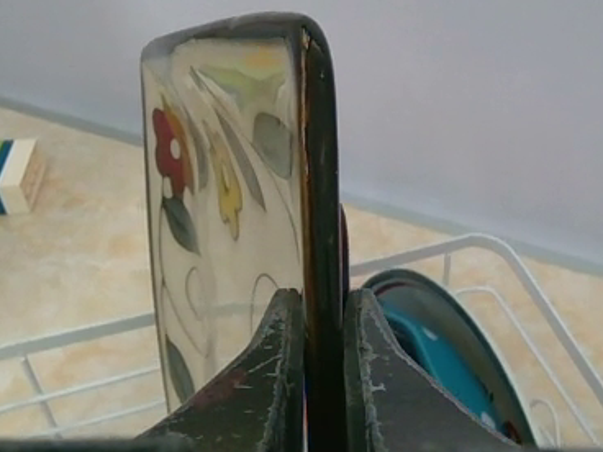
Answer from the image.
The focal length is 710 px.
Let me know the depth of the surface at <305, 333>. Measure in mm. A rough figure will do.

118

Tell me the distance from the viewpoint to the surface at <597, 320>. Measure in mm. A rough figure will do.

512

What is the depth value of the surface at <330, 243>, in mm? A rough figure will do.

126

